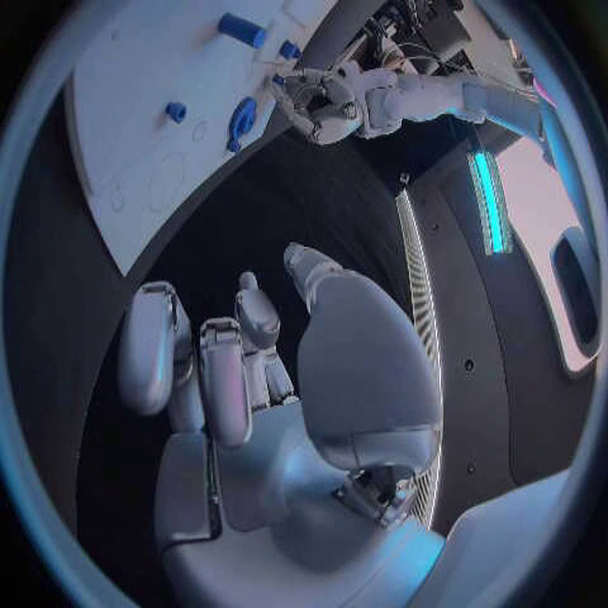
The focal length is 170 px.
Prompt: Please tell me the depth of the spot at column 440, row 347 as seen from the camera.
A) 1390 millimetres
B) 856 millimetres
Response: A

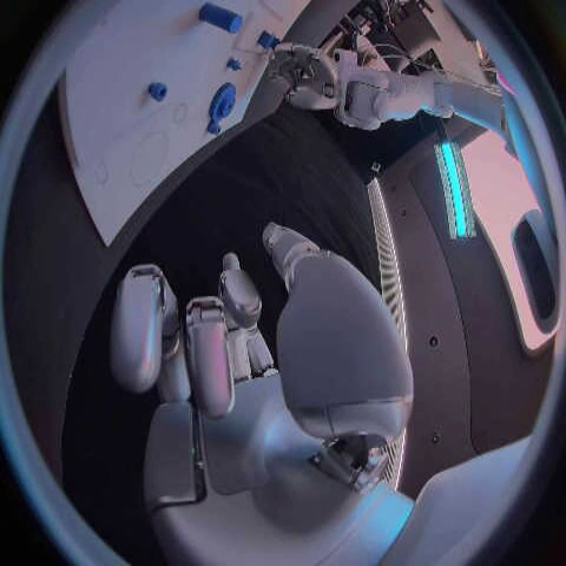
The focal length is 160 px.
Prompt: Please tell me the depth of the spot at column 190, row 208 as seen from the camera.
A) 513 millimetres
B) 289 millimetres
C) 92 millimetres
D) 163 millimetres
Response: B

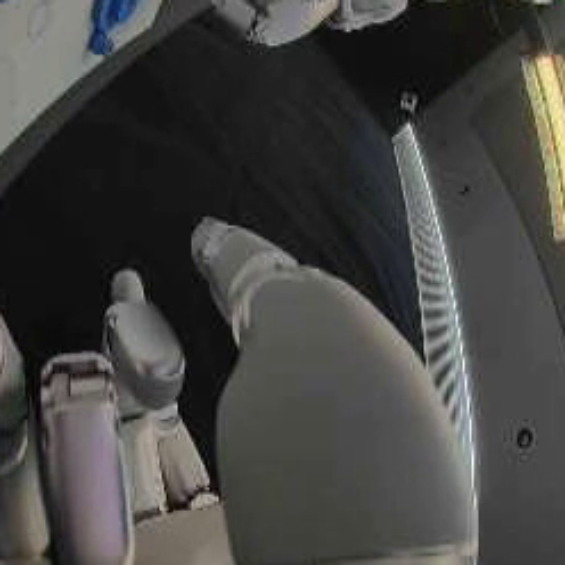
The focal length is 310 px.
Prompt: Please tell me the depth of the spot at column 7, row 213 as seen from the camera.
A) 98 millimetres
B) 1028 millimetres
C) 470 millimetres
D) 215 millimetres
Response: D

